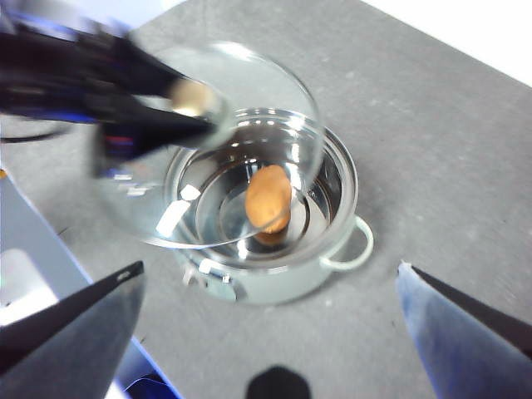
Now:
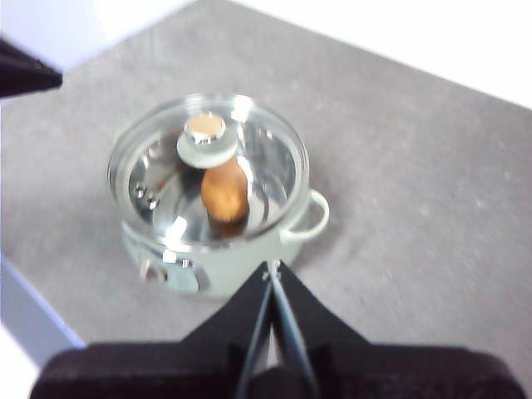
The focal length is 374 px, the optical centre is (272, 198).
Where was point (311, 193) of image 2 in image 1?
[356, 219]
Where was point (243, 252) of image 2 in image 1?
[282, 276]
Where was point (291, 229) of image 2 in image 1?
[331, 257]
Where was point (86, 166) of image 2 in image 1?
hidden
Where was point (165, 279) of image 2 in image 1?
[206, 286]
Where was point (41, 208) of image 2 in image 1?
[92, 188]
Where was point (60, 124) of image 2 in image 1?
hidden
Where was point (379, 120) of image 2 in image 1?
[437, 125]
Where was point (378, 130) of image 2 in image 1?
[434, 136]
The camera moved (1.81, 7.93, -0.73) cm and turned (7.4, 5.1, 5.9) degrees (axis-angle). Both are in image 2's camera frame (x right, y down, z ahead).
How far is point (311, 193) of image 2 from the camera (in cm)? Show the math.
In image 1: (356, 219)
Lens distortion: small
Without the rotation = (356, 219) rotated by (-7.4, -5.1, -5.9) degrees = (327, 260)
Disparity in y = 260 - 193 = 67 px
Pixels from centre = 260 - 198 = 62 px
Depth = (focal length * move down - pixels from centre * move ahead) / disparity = (374 * 7.93 - 62 * (-0.73)) / 67 = (2965.82 - (-45.26)) / 67 = 3011.08 / 67 = 44.9 cm
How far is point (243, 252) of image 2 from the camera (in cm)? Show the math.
In image 1: (282, 276)
Lens distortion: small
Without the rotation = (282, 276) rotated by (-7.4, -5.1, -5.9) degrees = (259, 328)
Disparity in y = 328 - 252 = 76 px
Pixels from centre = 328 - 198 = 130 px
Depth = (focal length * move down - pixels from centre * move ahead) / disparity = (374 * 7.93 - 130 * (-0.73)) / 76 = (2965.82 - (-94.9)) / 76 = 3060.72 / 76 = 40.3 cm
